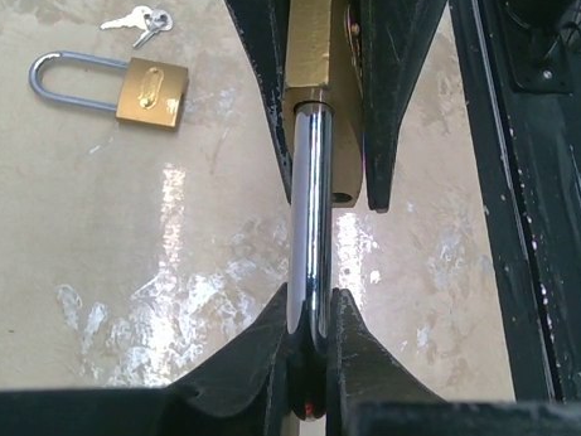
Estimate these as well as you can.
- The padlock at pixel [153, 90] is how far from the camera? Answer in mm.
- About 385 millimetres.
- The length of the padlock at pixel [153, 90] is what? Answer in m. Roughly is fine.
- About 0.12 metres.
